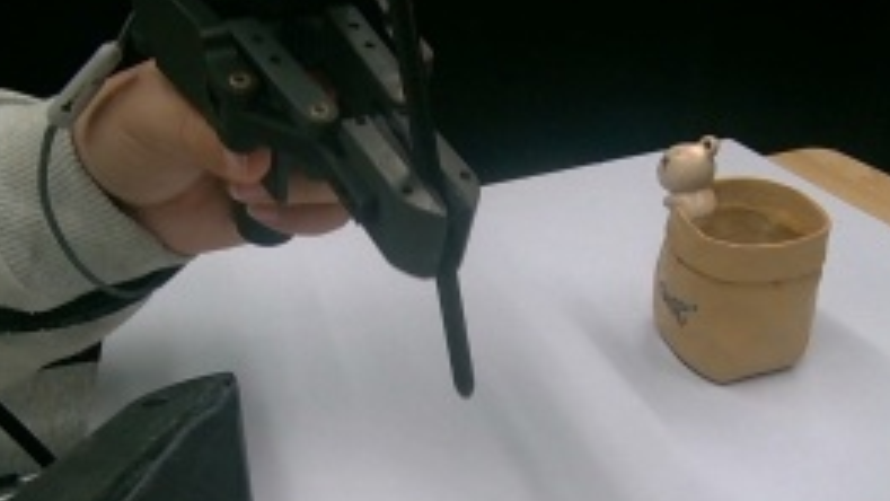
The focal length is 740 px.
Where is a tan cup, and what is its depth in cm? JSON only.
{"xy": [742, 258], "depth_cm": 31.9}
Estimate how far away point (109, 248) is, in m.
0.29
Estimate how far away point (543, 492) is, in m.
0.31
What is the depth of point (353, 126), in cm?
18.6
